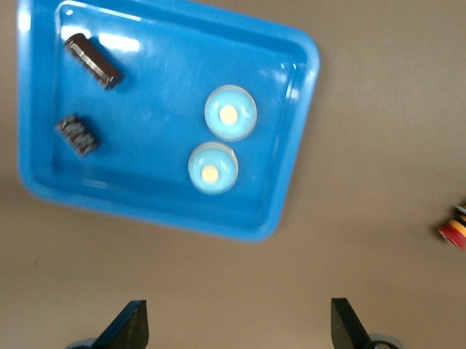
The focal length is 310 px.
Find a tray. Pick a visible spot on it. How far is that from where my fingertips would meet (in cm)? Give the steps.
Where the fingertips would meet: at (239, 305), depth ≈ 16.4 cm
Tray: at (153, 93), depth ≈ 38.7 cm
Ahead = object depth - fingertip depth = 38.7 - 16.4 = 22.3 cm
Right of the fingertips ≈ -12.1 cm
Down from the fingertips ≈ -18.1 cm
Distance = √(ahead² + right² + down²) = √(22.3² + (-12.1)² + (-18.1)²) = 31.2 cm
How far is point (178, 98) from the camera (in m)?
0.39
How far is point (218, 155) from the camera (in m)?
0.38
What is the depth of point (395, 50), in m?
0.38
